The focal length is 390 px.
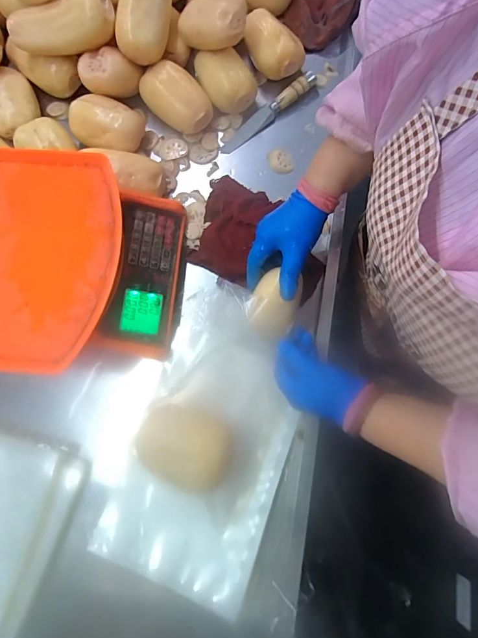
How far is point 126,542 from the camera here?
53.7cm

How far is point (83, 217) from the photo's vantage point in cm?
49.6

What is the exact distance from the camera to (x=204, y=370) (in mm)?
531

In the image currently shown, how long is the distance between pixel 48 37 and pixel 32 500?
64.7cm

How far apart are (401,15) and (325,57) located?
0.501 metres

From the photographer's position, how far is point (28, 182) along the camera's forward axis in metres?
0.503

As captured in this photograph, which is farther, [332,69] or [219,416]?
[332,69]

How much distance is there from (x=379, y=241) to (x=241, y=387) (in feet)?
0.965

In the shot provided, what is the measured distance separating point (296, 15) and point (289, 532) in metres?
0.795

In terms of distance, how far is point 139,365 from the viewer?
0.587 metres

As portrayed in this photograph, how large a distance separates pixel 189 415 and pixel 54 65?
0.578 m

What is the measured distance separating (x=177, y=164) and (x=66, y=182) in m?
0.187

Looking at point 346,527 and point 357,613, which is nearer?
point 357,613

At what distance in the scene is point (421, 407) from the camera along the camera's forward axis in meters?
0.431

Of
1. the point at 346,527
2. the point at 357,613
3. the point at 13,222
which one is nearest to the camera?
the point at 13,222

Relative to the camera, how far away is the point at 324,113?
42.9 centimetres

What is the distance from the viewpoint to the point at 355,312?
66.2 centimetres

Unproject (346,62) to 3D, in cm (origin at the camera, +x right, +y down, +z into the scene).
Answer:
(19.1, -45.6, 62.4)

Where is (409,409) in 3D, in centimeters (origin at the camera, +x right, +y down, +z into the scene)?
(18.5, 9.3, 43.2)

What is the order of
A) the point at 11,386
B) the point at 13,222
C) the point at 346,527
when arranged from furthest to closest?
the point at 346,527, the point at 11,386, the point at 13,222

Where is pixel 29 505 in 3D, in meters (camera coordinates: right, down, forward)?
(-0.267, 0.231, 0.547)

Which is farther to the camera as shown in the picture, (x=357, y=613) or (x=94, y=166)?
(x=357, y=613)

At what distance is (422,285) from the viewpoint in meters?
0.255
